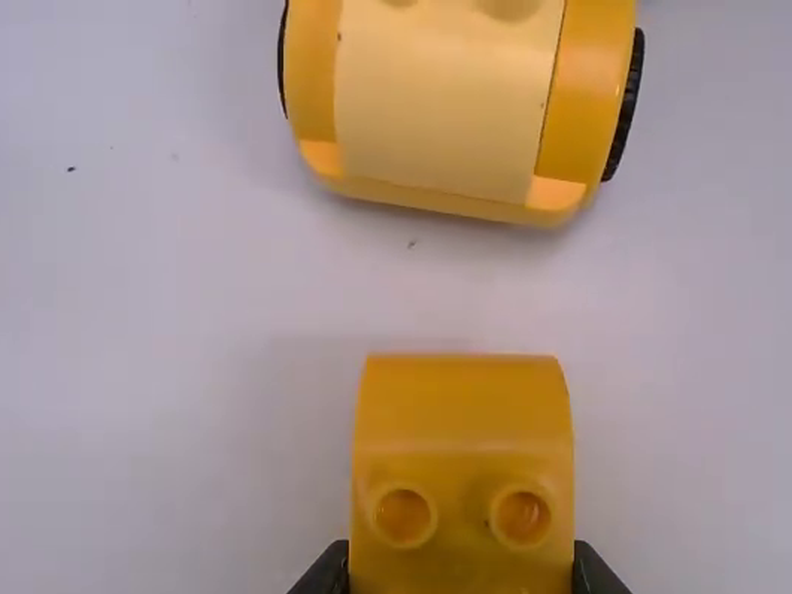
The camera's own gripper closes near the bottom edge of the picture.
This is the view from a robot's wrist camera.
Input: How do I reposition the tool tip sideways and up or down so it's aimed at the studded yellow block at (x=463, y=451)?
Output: right 0.001 m, up 0.023 m
